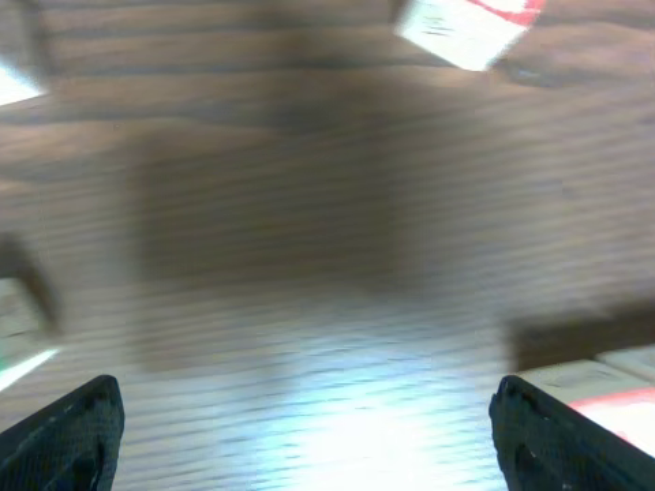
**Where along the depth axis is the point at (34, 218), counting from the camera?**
144 mm

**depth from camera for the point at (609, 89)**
157 mm

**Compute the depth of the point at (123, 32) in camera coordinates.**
146 mm

